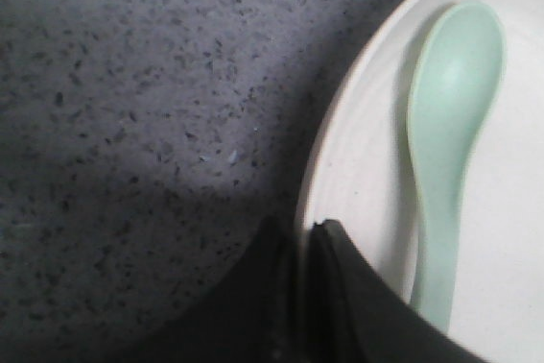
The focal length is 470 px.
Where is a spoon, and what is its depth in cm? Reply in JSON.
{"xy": [459, 67], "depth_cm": 17.6}
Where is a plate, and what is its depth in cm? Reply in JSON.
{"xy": [521, 218], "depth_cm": 19.9}
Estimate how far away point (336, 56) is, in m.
0.166
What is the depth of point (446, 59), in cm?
17.2
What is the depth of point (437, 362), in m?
0.064
